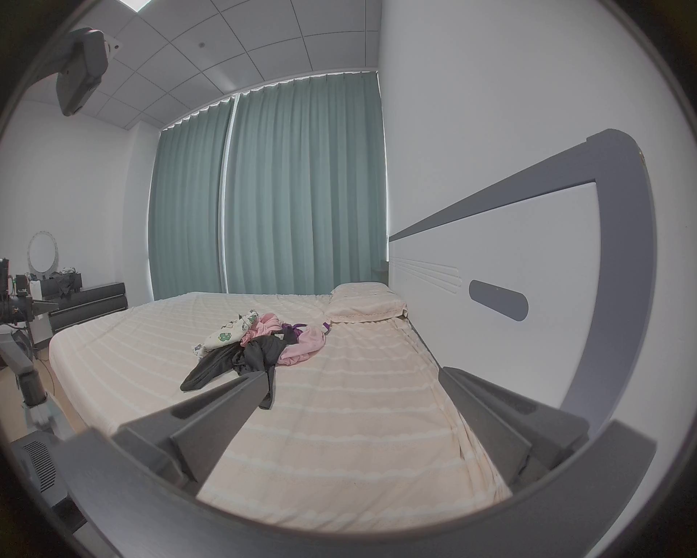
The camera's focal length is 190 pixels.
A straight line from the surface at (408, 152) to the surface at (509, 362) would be 96 cm long.
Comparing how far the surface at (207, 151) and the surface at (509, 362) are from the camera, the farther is the surface at (207, 151).
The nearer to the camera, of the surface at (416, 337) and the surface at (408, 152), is the surface at (416, 337).
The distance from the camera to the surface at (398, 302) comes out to 92 cm.
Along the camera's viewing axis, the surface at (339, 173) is 173 cm out.
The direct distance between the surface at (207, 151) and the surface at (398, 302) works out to 279 cm.
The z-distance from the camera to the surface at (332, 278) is 190 cm.
